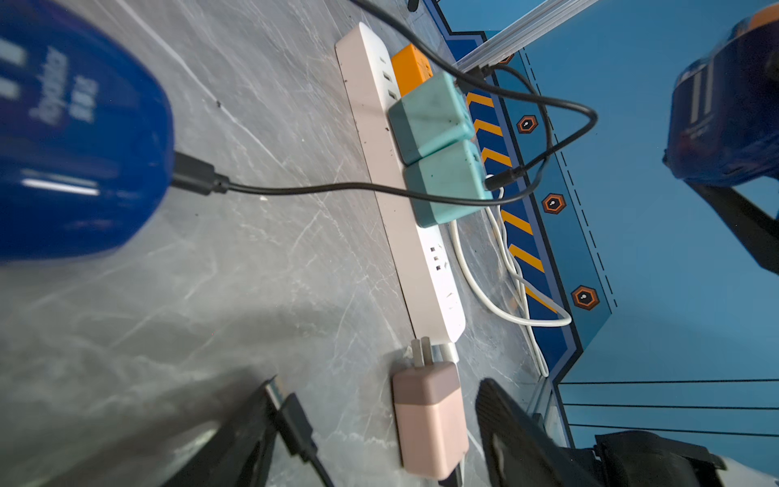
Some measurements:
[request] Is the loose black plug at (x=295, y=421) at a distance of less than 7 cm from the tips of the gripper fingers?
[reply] Yes
